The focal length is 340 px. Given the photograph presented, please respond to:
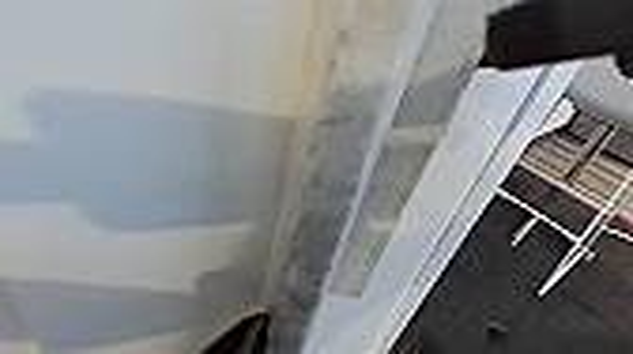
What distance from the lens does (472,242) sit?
162.1 centimetres

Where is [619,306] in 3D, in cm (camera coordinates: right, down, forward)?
(135.2, 53.0, 147.3)

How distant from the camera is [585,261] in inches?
65.40

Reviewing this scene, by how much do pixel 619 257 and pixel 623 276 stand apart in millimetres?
155

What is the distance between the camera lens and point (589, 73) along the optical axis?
114.3 centimetres

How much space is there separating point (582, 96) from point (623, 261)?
1.10m

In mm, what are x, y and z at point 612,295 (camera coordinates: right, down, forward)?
(1360, 495, 1518)

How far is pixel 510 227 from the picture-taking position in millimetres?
1764

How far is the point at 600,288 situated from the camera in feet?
5.05

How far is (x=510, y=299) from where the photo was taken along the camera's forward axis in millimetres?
1396

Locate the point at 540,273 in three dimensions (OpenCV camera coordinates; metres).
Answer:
(1.054, 0.400, 1.548)

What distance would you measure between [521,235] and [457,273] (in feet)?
1.63

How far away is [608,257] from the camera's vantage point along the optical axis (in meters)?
1.72

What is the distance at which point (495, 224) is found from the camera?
5.823 feet

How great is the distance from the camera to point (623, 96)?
43.33 inches
